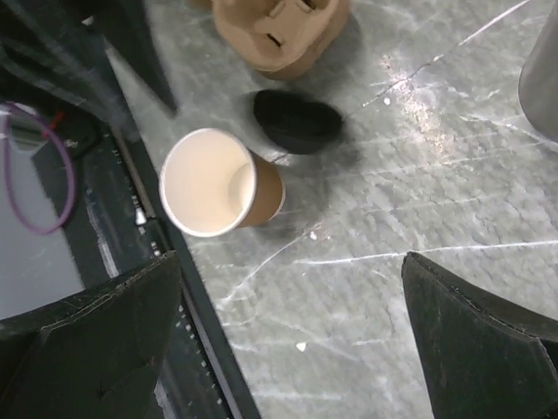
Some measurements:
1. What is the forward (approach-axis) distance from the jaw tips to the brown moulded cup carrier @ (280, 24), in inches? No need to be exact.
11 inches
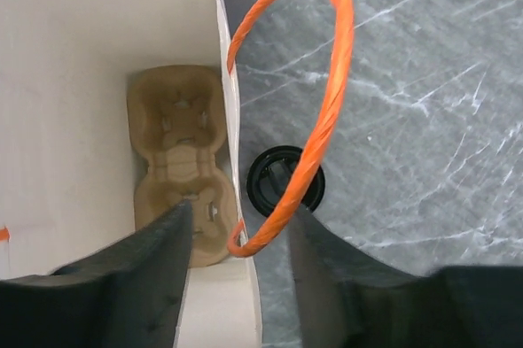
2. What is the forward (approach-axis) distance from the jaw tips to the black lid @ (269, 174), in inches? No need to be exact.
7 inches
